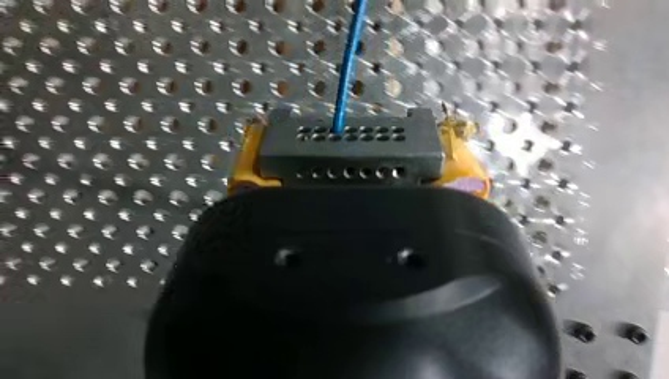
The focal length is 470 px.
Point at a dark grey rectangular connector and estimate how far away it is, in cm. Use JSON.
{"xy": [387, 150], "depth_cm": 12.2}
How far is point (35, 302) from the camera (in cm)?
28.2
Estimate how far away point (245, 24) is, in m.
0.24
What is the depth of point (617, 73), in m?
0.24
